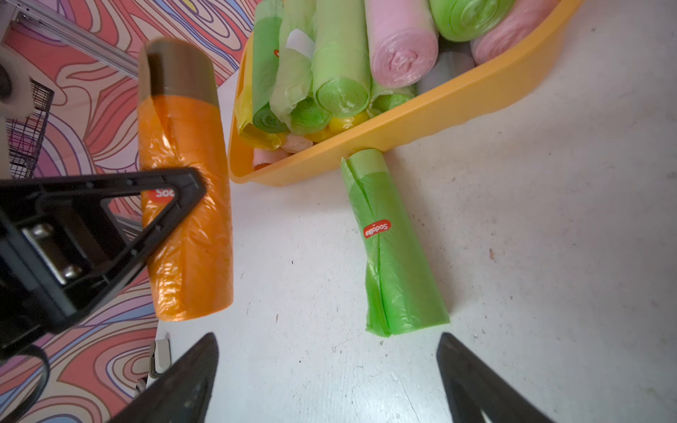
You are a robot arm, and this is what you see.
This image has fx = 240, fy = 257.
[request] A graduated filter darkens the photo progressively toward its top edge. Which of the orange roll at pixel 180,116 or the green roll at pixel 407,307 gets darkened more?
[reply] the orange roll
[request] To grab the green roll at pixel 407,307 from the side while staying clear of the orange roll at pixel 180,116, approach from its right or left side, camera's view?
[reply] right
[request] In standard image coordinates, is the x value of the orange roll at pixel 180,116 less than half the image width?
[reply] yes
